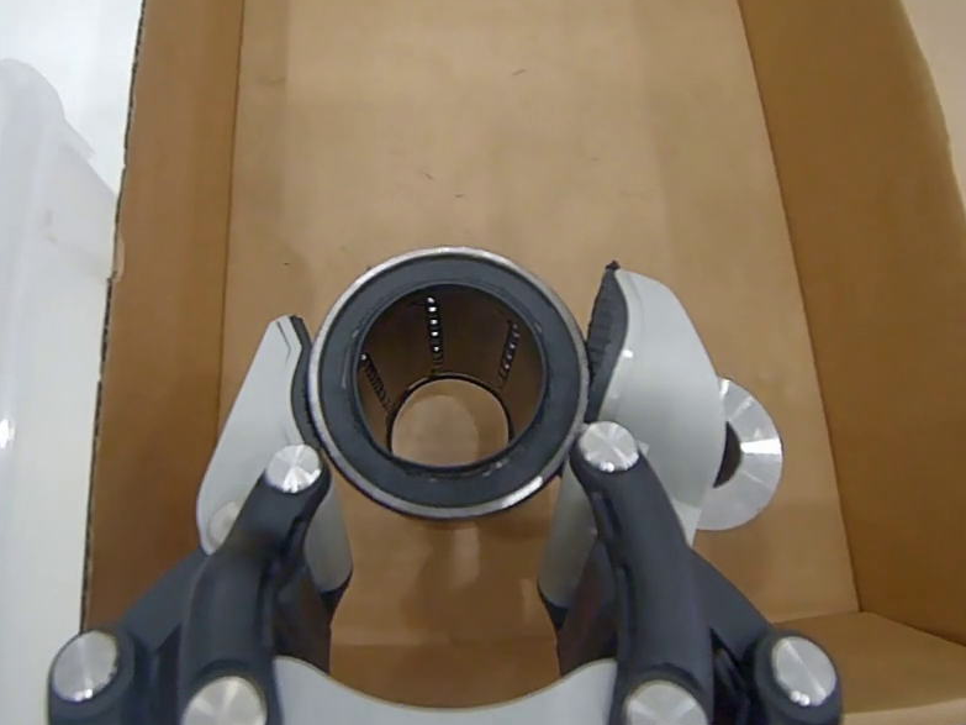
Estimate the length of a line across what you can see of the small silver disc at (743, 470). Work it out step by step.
Actual span ≈ 3.2 cm
Endpoints: (735, 528), (755, 398)
Span in pixels = √((755 − 735)² + (528 − 398)²) = 132 px
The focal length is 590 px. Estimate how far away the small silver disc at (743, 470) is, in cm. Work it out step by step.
Depth = focal length × actual span / span in pixels = 590 × 3.2 / 132 = 14.3 cm
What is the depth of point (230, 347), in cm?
20.1
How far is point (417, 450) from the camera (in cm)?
19.3
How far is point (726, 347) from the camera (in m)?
0.20
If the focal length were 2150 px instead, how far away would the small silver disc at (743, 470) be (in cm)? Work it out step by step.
Depth = focal length × actual span / span in pixels = 2150 × 3.2 / 132 = 52.1 cm
